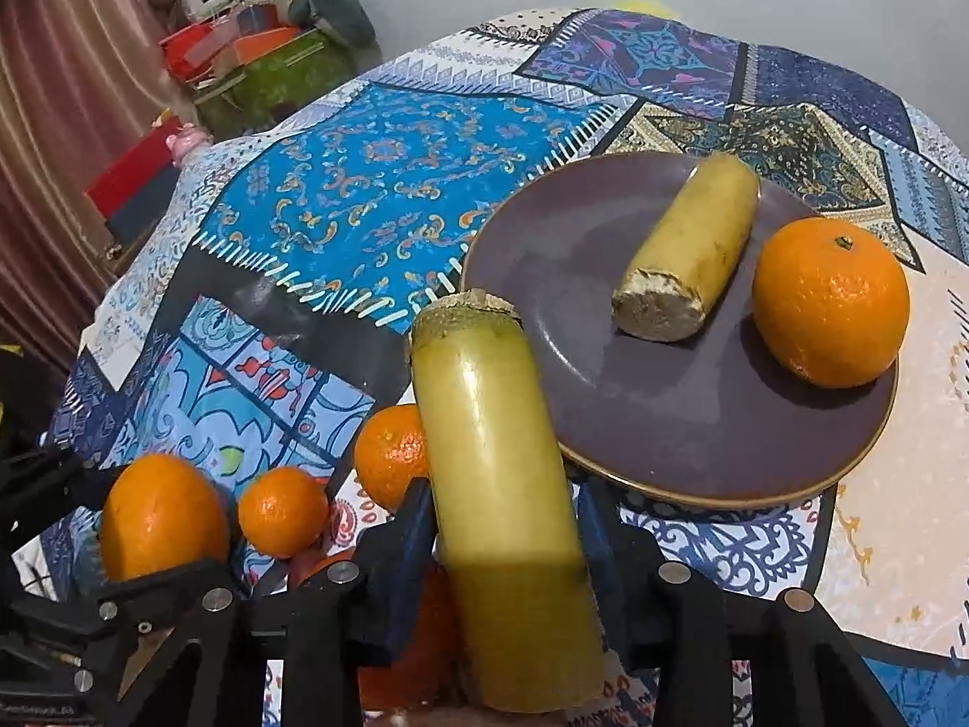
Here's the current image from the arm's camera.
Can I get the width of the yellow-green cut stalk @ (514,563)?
3.4 cm
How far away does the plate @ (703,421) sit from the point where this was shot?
13.7 cm
